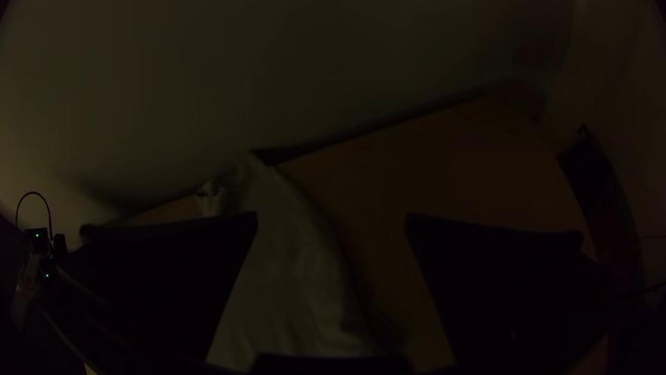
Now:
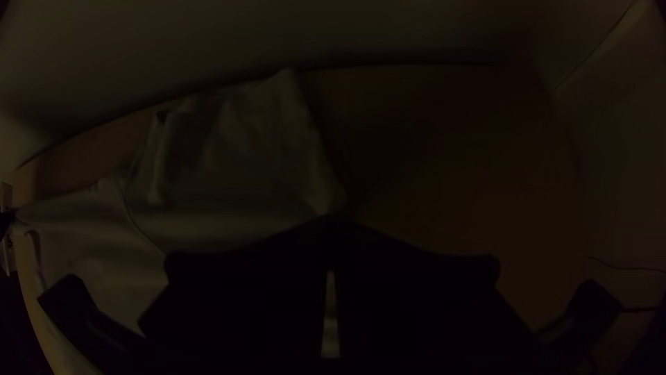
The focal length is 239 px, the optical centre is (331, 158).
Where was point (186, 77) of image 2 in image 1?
[232, 165]
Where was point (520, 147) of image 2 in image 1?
[488, 163]
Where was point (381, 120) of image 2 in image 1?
[362, 174]
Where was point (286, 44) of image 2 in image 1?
[294, 134]
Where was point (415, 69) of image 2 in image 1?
[386, 129]
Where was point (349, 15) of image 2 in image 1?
[328, 106]
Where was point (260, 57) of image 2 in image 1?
[279, 146]
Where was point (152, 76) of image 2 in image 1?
[208, 166]
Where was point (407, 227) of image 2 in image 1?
[386, 244]
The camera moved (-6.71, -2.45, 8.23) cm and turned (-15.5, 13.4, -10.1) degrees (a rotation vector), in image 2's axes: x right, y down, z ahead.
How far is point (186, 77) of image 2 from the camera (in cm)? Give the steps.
Match in image 1: (232, 165)
Lens distortion: too large to triangulate
Depth ≈ 20.2 cm
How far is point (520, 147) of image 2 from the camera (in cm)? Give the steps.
Match in image 1: (488, 163)
Lens distortion: too large to triangulate
Depth ≈ 18.8 cm
